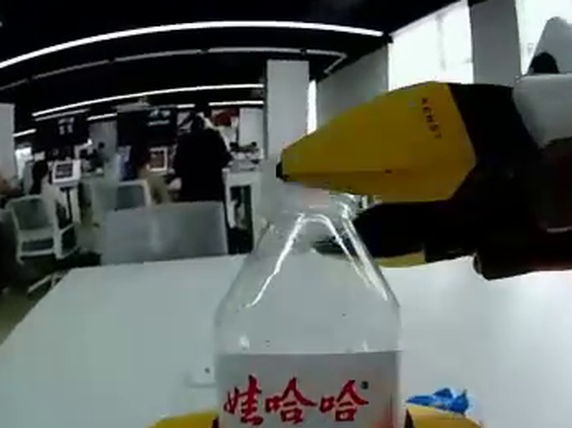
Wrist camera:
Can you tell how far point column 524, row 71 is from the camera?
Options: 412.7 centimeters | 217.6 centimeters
217.6 centimeters
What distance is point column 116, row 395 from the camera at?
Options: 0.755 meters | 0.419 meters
0.419 meters
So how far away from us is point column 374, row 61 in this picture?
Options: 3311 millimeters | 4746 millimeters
4746 millimeters
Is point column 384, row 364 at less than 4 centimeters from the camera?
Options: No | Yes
No
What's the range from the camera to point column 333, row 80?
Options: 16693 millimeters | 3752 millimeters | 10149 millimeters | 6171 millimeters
6171 millimeters
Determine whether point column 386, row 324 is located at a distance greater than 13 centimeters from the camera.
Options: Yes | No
No
